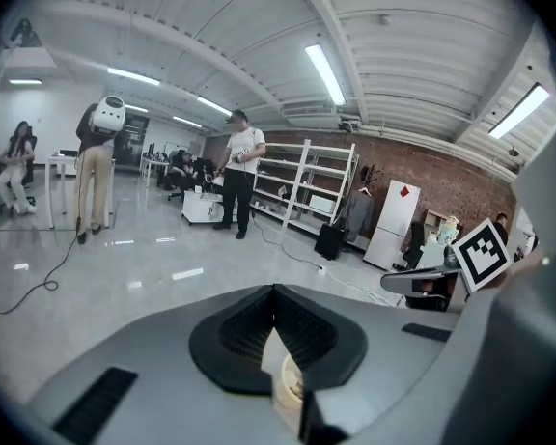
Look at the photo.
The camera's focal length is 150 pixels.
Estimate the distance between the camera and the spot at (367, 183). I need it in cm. 250 centimeters or so.
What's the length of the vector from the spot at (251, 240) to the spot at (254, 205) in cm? About 200 centimeters.
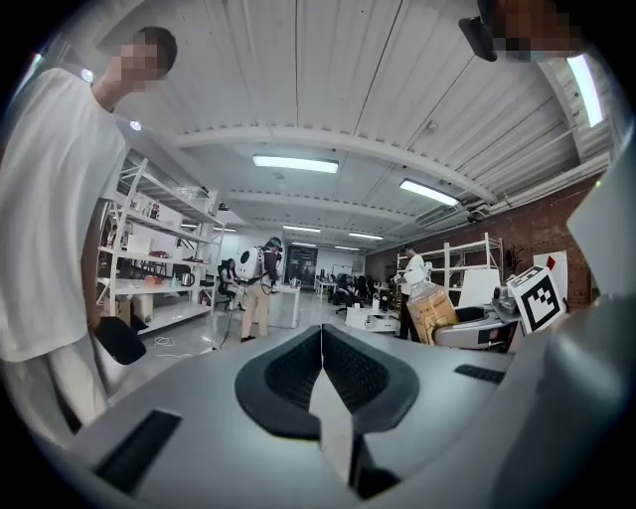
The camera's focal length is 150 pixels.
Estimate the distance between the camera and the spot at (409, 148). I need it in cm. 166 centimeters or so.
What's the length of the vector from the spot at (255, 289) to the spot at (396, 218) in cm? About 368 centimeters.
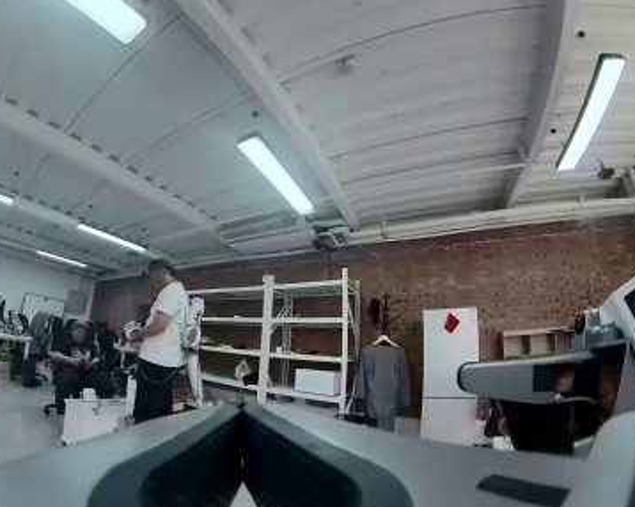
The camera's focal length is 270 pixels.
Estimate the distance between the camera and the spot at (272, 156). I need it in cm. 203 centimeters or so.
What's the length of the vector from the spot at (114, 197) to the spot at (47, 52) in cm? About 221 centimeters.
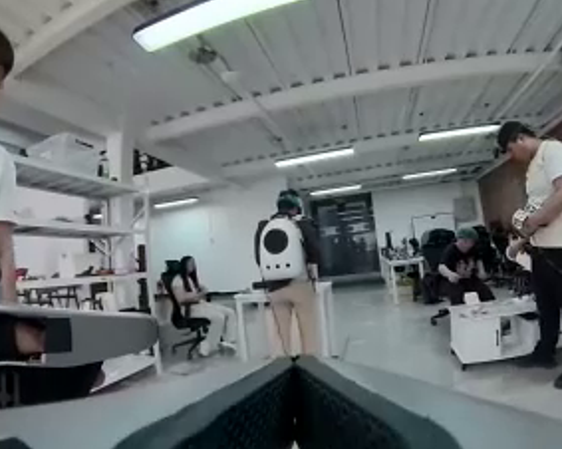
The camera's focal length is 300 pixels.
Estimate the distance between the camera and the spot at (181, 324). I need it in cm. 338 centimeters or so.
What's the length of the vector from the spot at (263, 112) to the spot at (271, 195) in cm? About 219 centimeters.
